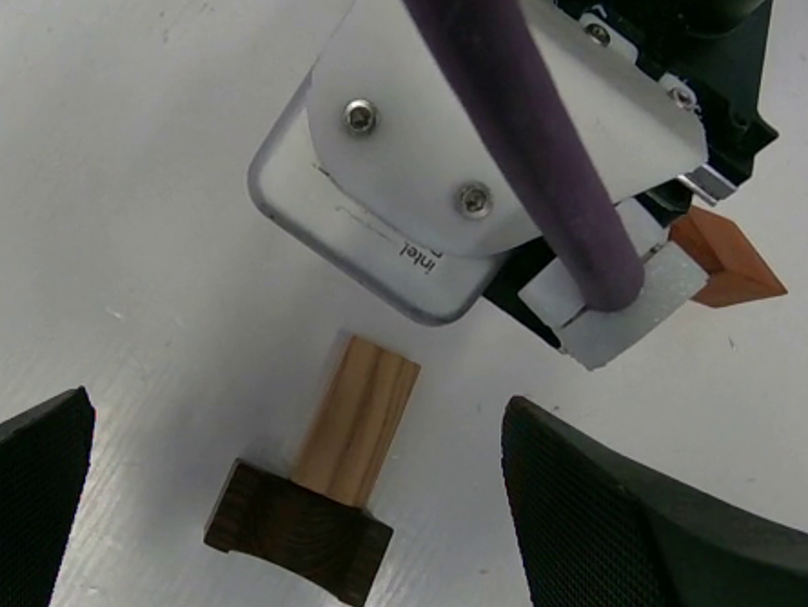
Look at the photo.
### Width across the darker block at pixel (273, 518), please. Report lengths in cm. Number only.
2.9

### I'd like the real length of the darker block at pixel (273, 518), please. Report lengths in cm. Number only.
5.9

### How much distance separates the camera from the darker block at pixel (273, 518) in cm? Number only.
25.7

